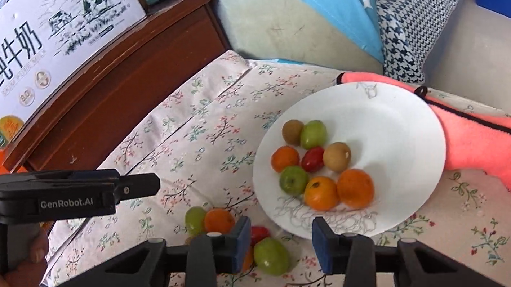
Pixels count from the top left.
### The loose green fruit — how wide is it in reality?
approx. 0.029m

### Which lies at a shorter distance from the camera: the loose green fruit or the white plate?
the loose green fruit

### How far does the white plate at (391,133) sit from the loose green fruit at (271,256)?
approx. 0.176m

